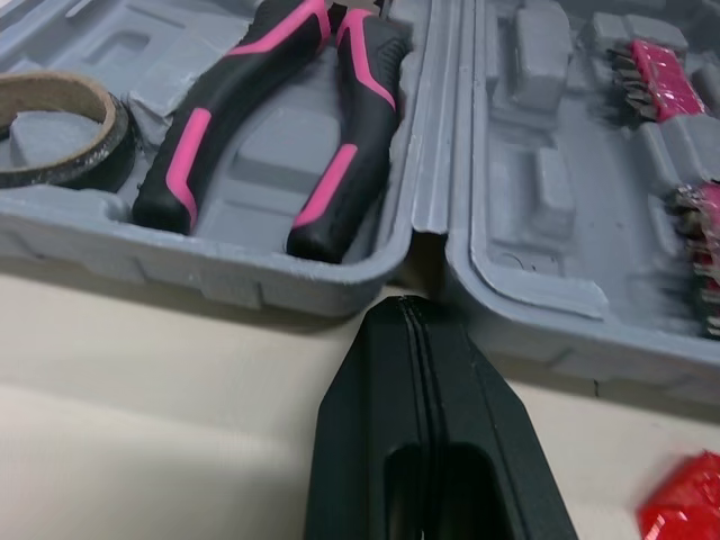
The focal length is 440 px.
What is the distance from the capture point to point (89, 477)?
0.07 m

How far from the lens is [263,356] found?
0.09 m

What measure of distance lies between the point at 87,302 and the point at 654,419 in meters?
0.12

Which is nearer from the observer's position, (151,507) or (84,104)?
(151,507)

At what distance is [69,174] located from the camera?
0.301 feet

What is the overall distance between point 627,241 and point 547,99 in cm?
5.1

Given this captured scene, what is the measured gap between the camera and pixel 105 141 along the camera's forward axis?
99 mm

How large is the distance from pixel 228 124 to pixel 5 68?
0.190ft

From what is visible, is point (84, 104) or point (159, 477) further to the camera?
point (84, 104)

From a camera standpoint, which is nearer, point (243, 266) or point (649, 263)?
point (243, 266)

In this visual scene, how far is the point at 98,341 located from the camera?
0.09 metres

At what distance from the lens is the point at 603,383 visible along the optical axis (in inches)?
3.83

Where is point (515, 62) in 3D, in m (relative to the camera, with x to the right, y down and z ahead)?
(0.051, -0.069, 0.147)

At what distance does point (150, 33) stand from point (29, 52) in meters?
0.03

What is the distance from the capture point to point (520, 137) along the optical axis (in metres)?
0.14

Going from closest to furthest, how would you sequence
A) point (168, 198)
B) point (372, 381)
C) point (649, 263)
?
point (372, 381) → point (168, 198) → point (649, 263)

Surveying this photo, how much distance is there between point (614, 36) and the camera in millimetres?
168

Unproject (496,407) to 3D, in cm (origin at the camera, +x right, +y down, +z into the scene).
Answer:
(1.9, 2.0, 6.3)

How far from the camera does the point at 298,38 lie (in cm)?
13.3

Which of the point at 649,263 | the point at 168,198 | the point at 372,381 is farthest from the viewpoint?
the point at 649,263

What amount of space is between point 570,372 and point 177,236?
8.2 centimetres

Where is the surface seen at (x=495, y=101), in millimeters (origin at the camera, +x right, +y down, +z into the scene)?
(41, -52, 138)
